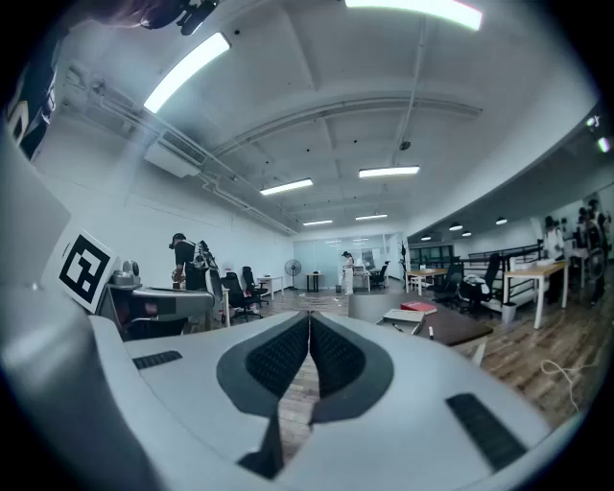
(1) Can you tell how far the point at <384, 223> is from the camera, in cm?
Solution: 579.8 cm.
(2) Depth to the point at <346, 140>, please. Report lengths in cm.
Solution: 261.1 cm.
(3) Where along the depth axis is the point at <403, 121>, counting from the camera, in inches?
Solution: 73.4 in.
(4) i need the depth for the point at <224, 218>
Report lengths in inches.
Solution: 141.3 in.
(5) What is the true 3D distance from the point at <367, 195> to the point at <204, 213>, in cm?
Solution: 530.6 cm.
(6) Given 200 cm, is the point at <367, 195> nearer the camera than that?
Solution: No.
